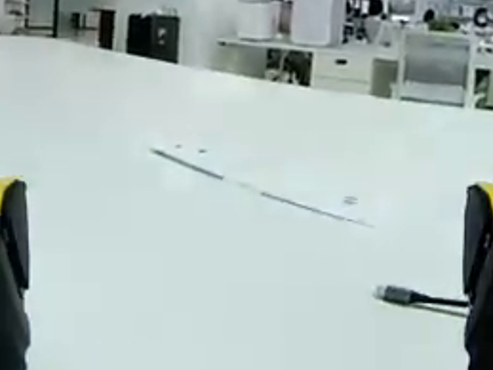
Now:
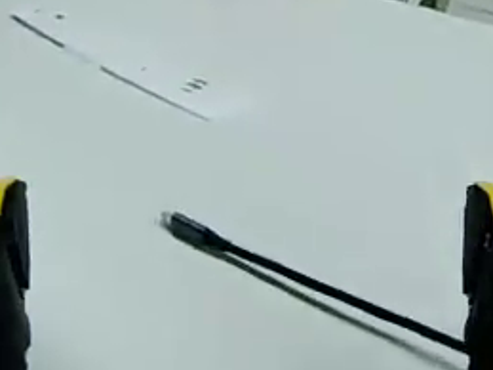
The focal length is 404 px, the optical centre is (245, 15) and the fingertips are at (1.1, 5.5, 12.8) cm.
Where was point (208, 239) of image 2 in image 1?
[413, 298]
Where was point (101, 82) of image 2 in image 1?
[257, 204]
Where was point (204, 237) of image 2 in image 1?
[411, 297]
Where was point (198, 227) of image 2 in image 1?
[406, 291]
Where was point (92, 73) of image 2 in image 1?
[248, 197]
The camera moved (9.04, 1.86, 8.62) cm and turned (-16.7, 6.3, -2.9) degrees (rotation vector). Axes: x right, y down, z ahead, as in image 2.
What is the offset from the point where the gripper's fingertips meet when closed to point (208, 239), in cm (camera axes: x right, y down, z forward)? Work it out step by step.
Match in image 1: (413, 298)
Lens distortion: too large to triangulate
Estimated depth ~ 15.9 cm
Right of the camera ~ -1.7 cm
Down from the camera ~ 9.9 cm
Offset = (right, down, depth) - fingertips = (-1.7, 9.9, 15.9) - (1.1, 5.5, 12.8) = (-2.8, 4.4, 3.1) cm
Is that point where the fingertips would close? no
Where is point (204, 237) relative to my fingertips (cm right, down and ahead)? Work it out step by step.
Match in image 1: (411, 297)
Lens distortion: too large to triangulate
Estimated depth ~ 15.9 cm
Right of the camera ~ -1.8 cm
Down from the camera ~ 9.8 cm
Offset = (right, down, depth) - fingertips = (-1.8, 9.8, 15.9) - (1.1, 5.5, 12.8) = (-2.9, 4.3, 3.1) cm
Is that point where the fingertips would close? no
